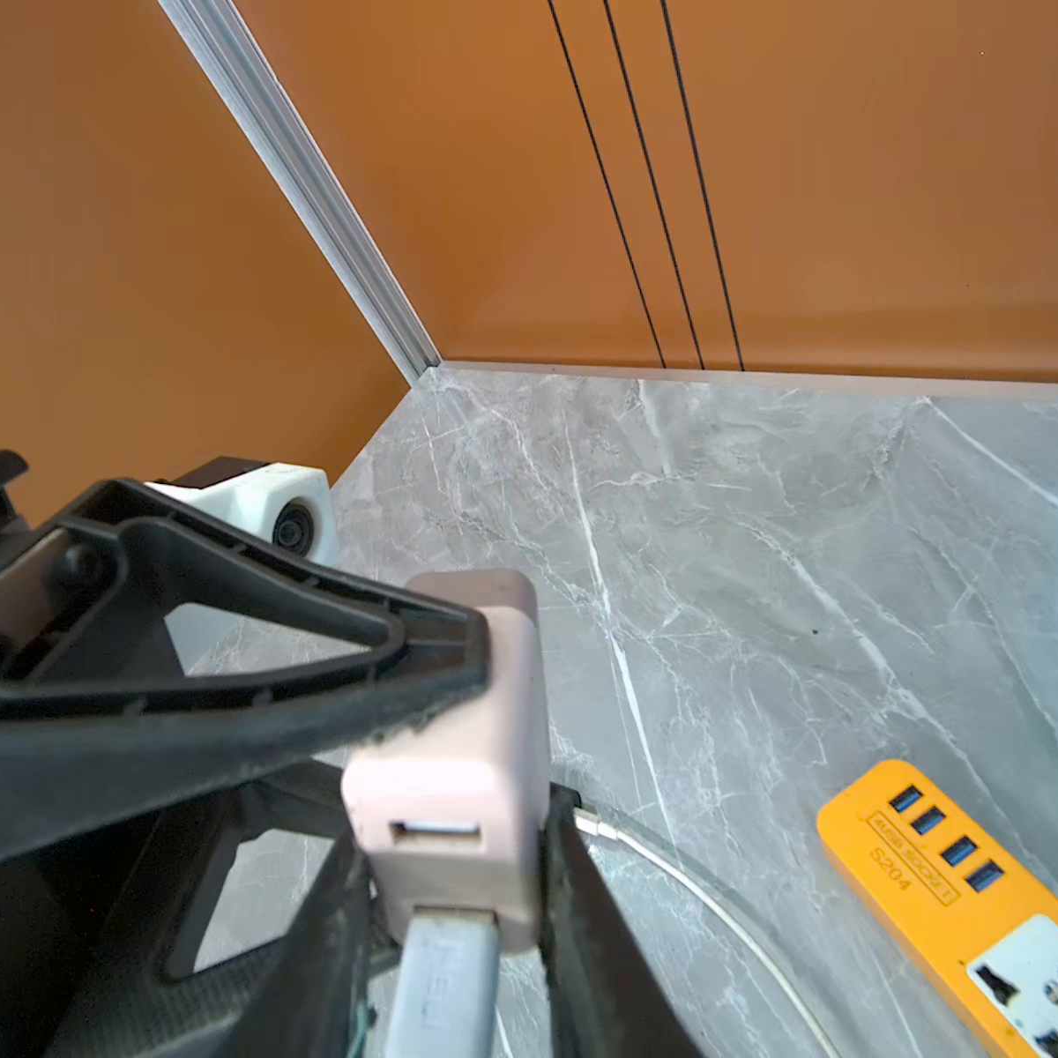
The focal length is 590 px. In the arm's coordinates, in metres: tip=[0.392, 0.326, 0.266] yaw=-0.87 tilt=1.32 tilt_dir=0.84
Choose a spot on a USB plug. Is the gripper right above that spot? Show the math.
USB plug: pixel (443, 980)
Spot straight below the gripper: (463, 854)
Gap right in the image ≈ 0.001 m
Gap up in the image ≈ -0.016 m
Image right, in the arm's axes = (cos(yaw), sin(yaw)) = (cos(-0.87), sin(-0.87)) = (0.645, -0.764)
Image up, in the arm's axes = (-sin(yaw), cos(yaw)) = (0.764, 0.645)
Move = gap right × image right + gap up × image up = 0.001 × (0.645, -0.764) + (-0.016) × (0.764, 0.645) = (-0.012, -0.011) m
Goal = tip + move = (0.392, 0.326) + (-0.012, -0.011) = (0.380, 0.315) m
Length of the move = √((-0.012)² + (-0.011)²) = 0.016 m
Lined up (within 0.02 m)? 0.016 < 0.02, so yes
